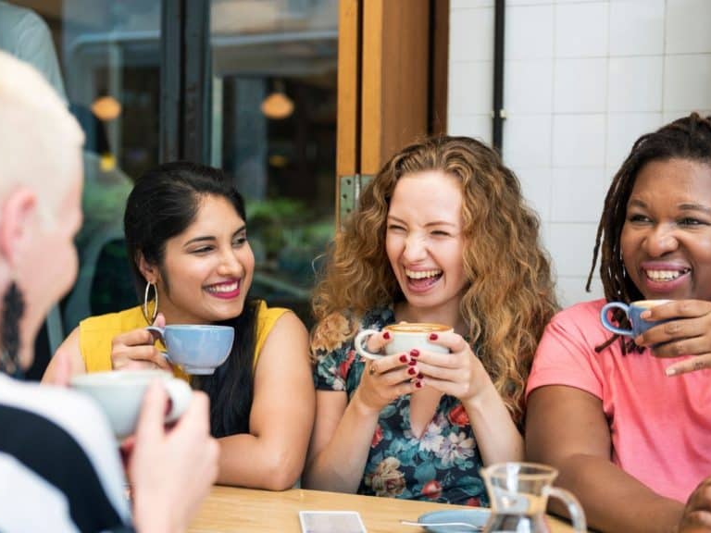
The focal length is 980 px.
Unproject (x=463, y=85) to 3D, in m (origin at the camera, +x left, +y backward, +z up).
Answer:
(-0.33, -3.02, 0.56)

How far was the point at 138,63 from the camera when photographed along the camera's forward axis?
490 centimetres

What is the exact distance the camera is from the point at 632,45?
2843 millimetres

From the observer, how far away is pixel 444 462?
2.07 m

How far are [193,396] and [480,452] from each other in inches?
44.9

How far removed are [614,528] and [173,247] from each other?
1108mm

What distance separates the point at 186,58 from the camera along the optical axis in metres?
3.81

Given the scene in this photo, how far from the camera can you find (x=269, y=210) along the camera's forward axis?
5.44 meters

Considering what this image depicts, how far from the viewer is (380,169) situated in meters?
2.43

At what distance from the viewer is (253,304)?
7.34ft

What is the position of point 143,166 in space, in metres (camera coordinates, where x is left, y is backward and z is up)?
(1.12, -5.09, 0.53)

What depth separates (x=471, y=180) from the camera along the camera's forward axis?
2174mm

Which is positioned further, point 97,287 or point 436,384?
point 97,287

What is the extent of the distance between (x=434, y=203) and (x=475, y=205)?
9cm

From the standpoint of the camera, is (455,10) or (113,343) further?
(455,10)

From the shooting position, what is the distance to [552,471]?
106 centimetres

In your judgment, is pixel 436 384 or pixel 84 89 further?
pixel 84 89

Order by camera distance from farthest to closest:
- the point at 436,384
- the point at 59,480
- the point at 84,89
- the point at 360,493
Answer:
the point at 84,89 → the point at 360,493 → the point at 436,384 → the point at 59,480

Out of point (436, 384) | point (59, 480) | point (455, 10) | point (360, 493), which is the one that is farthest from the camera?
point (455, 10)

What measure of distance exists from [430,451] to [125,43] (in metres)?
3.39

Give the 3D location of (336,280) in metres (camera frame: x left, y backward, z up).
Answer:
(0.05, -2.32, -0.03)

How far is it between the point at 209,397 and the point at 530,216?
0.86 meters

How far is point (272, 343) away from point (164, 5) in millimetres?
2169
